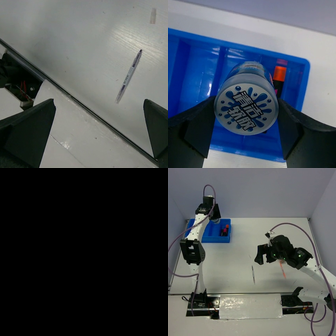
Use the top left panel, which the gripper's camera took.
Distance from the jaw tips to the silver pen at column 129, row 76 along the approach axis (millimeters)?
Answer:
174
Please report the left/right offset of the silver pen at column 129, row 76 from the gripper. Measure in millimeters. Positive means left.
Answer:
-64
